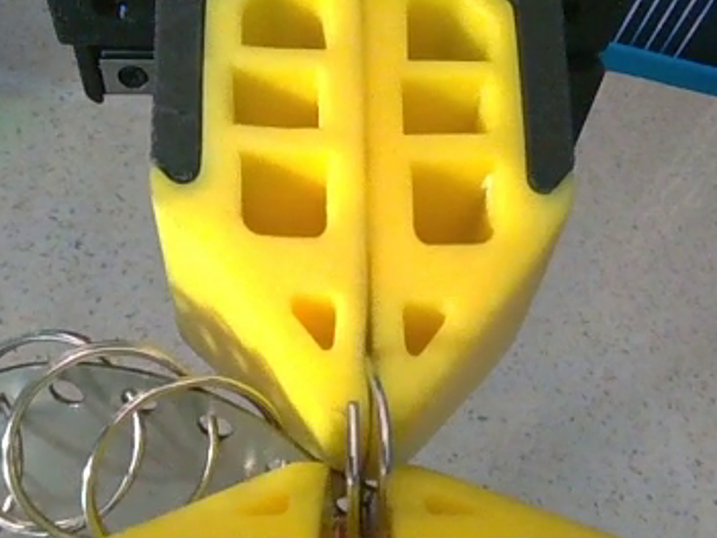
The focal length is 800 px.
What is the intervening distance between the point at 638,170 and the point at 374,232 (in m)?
0.586

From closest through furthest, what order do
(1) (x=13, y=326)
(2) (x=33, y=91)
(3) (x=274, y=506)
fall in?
(3) (x=274, y=506) < (1) (x=13, y=326) < (2) (x=33, y=91)

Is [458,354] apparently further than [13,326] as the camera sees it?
No

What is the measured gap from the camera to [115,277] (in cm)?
39.9

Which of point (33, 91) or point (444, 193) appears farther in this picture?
point (33, 91)

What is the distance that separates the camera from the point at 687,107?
74.0cm

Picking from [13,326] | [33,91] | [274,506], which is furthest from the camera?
[33,91]

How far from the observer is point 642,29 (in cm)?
80.3

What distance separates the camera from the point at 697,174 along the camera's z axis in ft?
2.150

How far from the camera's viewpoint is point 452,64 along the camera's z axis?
9.8 centimetres

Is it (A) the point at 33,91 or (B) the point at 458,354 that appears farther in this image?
(A) the point at 33,91

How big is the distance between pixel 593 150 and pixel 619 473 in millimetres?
295

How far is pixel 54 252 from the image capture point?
1.302 feet

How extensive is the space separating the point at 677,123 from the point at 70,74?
51.4 centimetres

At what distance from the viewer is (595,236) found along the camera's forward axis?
1.806ft

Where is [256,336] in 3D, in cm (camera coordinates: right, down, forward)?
(-1.1, 0.7, 9.0)

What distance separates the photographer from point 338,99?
0.095m

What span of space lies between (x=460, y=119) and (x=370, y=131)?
0.013m

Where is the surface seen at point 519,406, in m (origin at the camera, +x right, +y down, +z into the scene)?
(0.084, 0.071, 0.427)

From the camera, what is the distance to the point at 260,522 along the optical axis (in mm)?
77

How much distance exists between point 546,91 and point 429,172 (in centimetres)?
1.8

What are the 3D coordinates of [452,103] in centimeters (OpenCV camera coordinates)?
(1.2, -2.1, 10.0)
